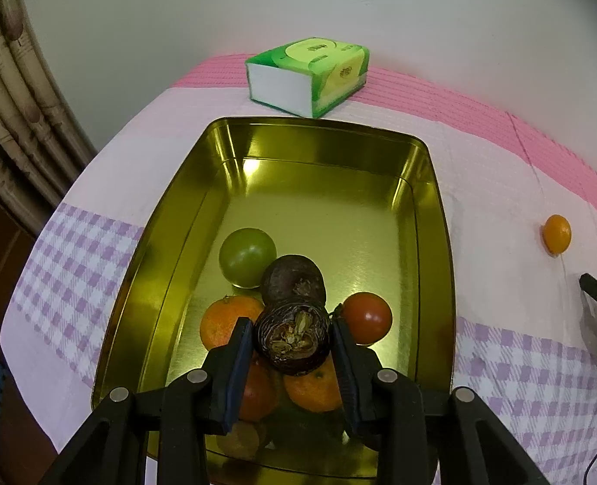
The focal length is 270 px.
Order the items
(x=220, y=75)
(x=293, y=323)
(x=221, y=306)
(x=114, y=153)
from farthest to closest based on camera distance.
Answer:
(x=220, y=75), (x=114, y=153), (x=221, y=306), (x=293, y=323)

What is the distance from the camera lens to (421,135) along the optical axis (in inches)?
10.49

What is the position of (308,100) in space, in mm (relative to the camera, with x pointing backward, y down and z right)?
(-257, -151, 11)

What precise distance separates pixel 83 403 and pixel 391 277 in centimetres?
25.3

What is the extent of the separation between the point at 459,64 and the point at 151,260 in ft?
1.621

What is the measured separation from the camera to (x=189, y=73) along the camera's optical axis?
1.269 ft

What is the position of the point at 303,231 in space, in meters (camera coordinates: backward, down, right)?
(-0.197, -0.008, 0.003)

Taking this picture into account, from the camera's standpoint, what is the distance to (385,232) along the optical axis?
0.196 meters

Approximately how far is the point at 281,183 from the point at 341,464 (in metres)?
0.211

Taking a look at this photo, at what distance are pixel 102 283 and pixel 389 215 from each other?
243mm

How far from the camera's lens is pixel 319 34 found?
35.1 centimetres

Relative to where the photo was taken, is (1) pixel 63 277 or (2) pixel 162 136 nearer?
(1) pixel 63 277

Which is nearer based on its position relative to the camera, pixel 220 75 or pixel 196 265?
pixel 196 265

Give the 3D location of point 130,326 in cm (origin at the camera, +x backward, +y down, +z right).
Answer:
(-13.0, 4.8, -9.9)

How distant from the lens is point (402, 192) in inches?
8.51

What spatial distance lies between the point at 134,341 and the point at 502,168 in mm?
392

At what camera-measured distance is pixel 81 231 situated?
20.7 centimetres

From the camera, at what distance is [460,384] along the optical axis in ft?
0.445

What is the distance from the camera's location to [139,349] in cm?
13.8

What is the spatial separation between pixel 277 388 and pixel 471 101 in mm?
477

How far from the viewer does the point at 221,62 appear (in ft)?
1.307

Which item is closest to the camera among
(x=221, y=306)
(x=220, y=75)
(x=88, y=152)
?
(x=221, y=306)

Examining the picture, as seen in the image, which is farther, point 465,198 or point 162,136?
point 162,136
